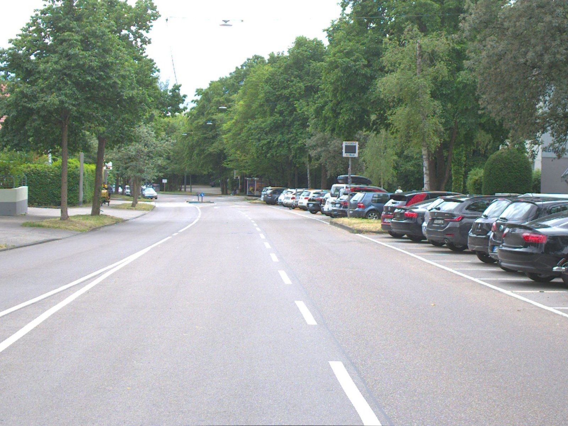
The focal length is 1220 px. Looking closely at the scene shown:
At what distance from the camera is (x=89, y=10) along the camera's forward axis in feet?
148

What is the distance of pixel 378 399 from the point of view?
908 cm

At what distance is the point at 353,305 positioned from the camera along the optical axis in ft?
54.1

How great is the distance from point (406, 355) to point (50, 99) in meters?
33.7

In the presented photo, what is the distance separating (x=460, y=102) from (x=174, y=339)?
4479 centimetres

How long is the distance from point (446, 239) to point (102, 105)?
65.1 feet

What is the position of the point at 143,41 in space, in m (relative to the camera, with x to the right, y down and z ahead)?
(-6.25, -7.58, 54.15)

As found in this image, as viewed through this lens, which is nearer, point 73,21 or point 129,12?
point 73,21

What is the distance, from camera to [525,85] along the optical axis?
3138cm

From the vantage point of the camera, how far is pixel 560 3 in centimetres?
2911

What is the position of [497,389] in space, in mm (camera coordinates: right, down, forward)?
(1688, 1388, 9634)

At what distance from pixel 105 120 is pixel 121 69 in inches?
147

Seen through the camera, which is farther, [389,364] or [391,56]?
[391,56]

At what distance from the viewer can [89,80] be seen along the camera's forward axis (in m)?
43.9

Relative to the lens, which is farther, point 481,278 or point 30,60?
point 30,60

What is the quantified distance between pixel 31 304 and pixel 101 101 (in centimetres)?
3032

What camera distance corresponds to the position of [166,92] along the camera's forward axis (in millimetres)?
52336

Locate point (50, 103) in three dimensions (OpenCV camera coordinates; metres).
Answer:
(-8.15, -3.79, 42.38)

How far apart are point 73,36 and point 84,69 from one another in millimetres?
1720

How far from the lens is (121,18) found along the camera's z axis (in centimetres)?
5358

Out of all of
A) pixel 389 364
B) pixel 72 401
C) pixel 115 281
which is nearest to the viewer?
pixel 72 401

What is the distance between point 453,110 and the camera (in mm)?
55543

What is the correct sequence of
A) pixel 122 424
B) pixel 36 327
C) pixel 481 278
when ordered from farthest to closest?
pixel 481 278
pixel 36 327
pixel 122 424
